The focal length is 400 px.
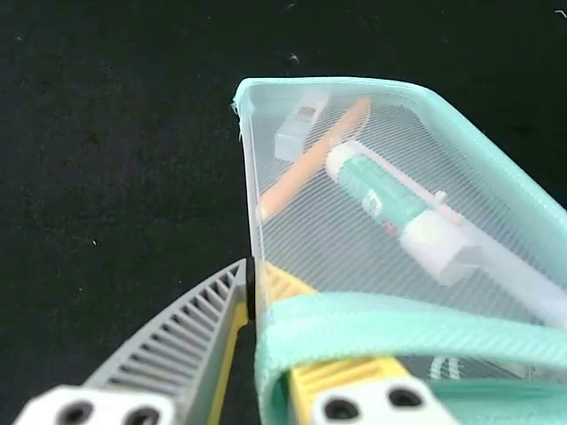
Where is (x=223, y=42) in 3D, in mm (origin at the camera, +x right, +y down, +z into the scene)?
(-48, -137, 324)

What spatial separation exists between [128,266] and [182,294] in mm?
43

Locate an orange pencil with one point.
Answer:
(314, 159)

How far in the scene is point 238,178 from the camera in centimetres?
28.2

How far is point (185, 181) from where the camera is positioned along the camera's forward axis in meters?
0.286

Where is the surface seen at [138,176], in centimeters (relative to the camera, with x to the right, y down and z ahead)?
(-10.5, -2.6, 29.1)

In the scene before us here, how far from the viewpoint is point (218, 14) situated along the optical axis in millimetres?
335

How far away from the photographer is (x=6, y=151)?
311 millimetres

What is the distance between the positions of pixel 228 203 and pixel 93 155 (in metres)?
0.113

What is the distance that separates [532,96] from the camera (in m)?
0.283

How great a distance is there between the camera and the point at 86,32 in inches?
13.52

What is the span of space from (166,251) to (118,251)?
0.034 meters

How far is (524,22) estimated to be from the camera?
1.000ft

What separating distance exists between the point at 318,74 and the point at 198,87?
9.3 centimetres

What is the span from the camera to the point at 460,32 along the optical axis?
30.7 centimetres
